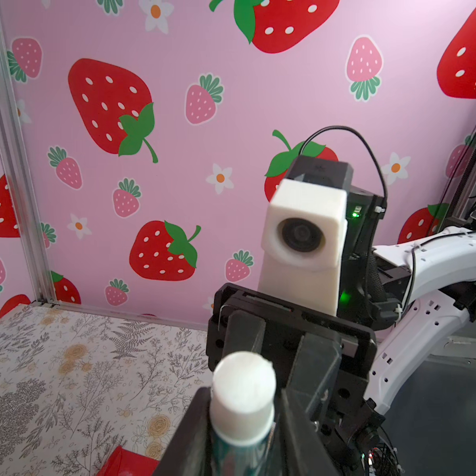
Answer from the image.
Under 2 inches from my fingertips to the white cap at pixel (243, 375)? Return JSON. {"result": true}
